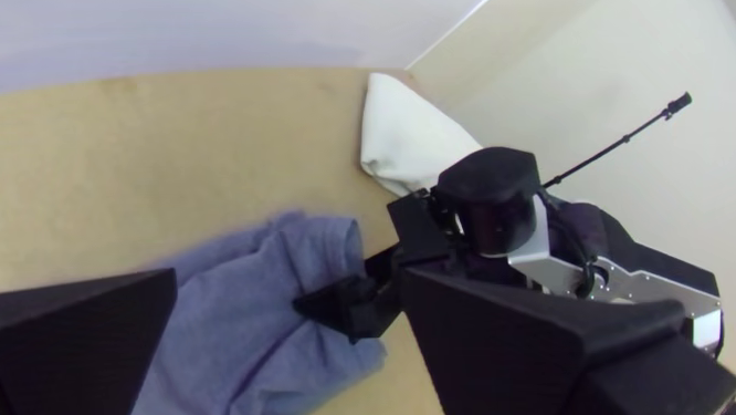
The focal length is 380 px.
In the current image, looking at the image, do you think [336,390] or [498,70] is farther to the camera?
[498,70]

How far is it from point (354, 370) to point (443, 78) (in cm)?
129.5

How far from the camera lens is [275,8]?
1.754ft

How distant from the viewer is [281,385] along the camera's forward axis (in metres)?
0.29

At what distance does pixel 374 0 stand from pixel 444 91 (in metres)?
0.99

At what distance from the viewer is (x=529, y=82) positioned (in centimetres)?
175.8

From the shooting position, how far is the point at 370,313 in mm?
284

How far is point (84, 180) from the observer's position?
0.27m

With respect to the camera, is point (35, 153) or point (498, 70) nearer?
point (35, 153)

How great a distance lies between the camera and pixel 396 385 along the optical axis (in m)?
0.42

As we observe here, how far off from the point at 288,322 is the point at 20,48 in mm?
453

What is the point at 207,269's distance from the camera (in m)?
0.31

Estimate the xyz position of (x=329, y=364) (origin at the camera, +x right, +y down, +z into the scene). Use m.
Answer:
(-0.030, 0.144, 0.329)

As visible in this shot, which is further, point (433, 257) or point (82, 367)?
point (433, 257)

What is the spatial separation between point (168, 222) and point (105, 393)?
0.940 ft

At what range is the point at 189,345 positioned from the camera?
279mm

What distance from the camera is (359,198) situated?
50.8 centimetres

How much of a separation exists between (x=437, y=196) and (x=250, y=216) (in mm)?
196

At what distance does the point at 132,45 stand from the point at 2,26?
19.6cm

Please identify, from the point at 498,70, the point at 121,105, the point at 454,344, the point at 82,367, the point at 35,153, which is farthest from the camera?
the point at 498,70

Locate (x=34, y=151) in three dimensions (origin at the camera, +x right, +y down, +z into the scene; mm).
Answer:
(-289, -47, 238)

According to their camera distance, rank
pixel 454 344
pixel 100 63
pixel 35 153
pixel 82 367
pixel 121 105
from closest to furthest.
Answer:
pixel 82 367 < pixel 454 344 < pixel 35 153 < pixel 121 105 < pixel 100 63

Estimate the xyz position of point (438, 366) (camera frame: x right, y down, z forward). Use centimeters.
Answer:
(1.9, 4.0, 9.1)
